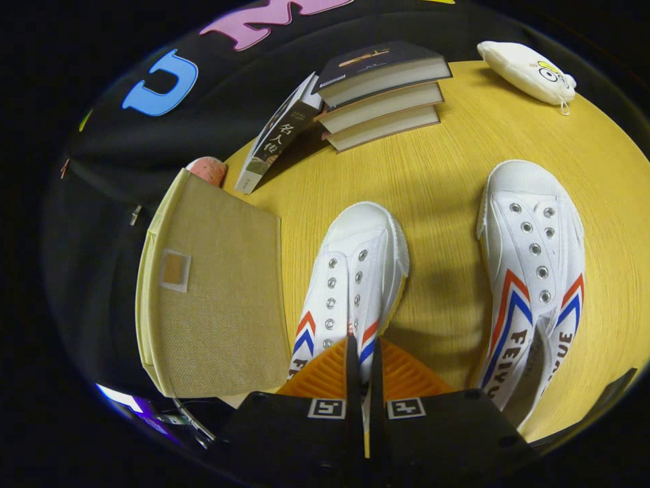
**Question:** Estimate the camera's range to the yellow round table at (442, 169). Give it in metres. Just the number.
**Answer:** 0.213

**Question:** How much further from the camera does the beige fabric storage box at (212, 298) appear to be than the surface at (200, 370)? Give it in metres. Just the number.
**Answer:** 0.053

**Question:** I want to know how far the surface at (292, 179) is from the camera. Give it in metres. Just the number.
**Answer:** 0.377

